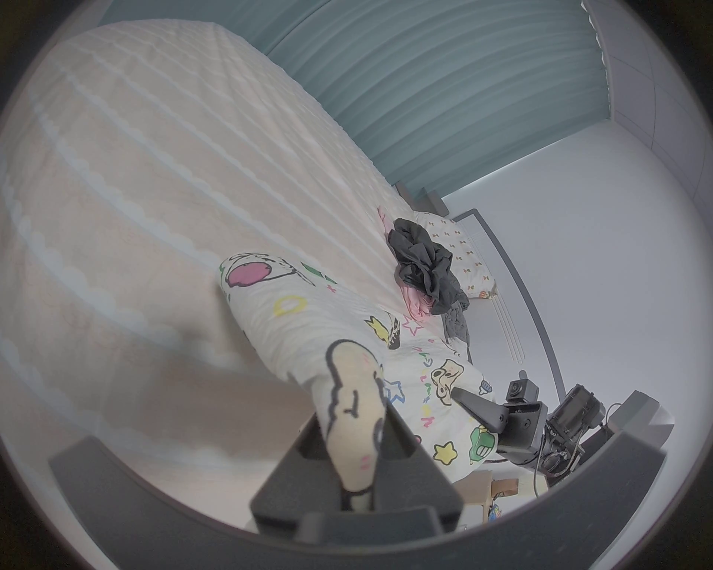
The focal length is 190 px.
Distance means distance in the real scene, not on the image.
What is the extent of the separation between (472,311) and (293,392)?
112.4 cm

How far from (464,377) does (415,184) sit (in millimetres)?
1754

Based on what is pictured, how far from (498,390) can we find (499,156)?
69.17 inches

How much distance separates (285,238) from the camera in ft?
0.796

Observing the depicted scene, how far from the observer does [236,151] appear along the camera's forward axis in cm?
22.0

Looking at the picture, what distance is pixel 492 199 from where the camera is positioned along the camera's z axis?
1244mm

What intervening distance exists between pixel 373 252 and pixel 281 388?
1.182ft

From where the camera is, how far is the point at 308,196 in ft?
1.071

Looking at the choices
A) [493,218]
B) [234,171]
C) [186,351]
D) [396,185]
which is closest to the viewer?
[186,351]

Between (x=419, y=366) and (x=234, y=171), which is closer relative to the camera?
(x=419, y=366)

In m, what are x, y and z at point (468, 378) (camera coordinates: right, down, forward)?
(0.107, 0.089, 0.156)

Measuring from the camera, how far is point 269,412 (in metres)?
0.139

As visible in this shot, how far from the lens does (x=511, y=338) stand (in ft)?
2.686

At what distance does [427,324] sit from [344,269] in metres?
0.375

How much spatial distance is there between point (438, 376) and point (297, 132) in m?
0.576

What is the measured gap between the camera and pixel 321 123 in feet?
1.956

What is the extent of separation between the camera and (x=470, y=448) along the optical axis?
4.65 inches

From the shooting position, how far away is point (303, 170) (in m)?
0.350

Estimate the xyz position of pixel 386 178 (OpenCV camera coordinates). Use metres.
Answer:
(0.247, -0.880, 1.452)

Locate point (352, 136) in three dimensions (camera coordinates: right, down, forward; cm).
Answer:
(-2.0, -101.1, 111.1)

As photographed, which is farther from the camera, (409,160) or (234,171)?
(409,160)

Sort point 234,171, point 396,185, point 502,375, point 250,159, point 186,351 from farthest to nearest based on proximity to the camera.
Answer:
point 396,185
point 502,375
point 250,159
point 234,171
point 186,351

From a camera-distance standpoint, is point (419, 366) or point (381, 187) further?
point (381, 187)
